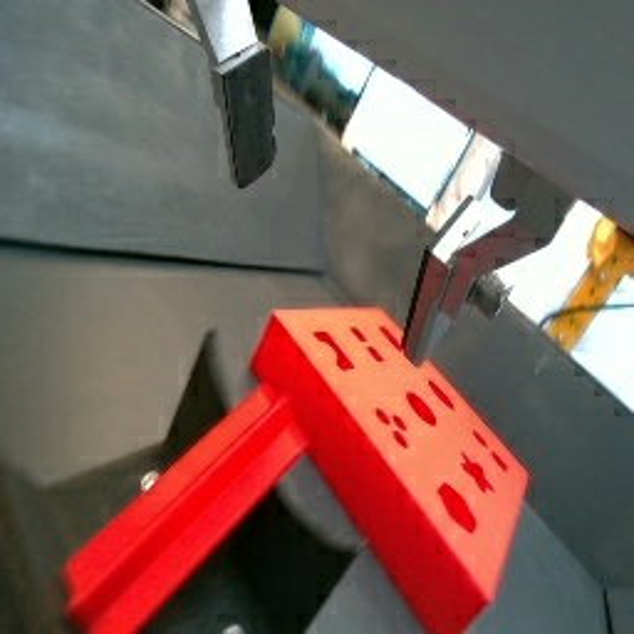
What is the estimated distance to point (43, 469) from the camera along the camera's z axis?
0.653 ft

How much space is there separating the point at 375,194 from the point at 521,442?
0.35m

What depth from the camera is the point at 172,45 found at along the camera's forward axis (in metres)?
0.43

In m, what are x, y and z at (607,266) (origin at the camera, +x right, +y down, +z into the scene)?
(0.404, -0.051, 0.518)

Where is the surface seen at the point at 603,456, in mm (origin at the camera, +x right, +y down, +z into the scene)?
(363, 130, 473)

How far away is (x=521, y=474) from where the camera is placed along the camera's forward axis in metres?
0.42

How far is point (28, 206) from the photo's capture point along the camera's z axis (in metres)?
0.30

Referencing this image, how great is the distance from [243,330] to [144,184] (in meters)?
0.15

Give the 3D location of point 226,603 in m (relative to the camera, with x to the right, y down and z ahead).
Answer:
(-0.043, 0.111, 0.199)

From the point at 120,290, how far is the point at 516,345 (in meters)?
0.49

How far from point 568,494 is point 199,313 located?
18.94 inches

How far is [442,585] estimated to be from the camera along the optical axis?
0.864 feet

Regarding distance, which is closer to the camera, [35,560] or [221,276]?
[35,560]

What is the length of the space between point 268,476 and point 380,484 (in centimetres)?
13.9

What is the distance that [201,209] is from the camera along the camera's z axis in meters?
0.44

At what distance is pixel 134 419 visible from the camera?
0.25 meters

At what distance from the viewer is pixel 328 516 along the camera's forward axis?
0.956ft

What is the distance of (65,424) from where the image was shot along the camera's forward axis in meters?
0.22

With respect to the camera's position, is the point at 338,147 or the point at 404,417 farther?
the point at 338,147

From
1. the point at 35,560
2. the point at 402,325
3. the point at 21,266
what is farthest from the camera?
the point at 402,325

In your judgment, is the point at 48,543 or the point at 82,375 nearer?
the point at 48,543

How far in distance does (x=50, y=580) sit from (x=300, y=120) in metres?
0.60

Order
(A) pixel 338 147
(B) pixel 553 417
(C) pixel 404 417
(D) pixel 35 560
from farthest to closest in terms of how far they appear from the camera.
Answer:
(A) pixel 338 147, (B) pixel 553 417, (C) pixel 404 417, (D) pixel 35 560
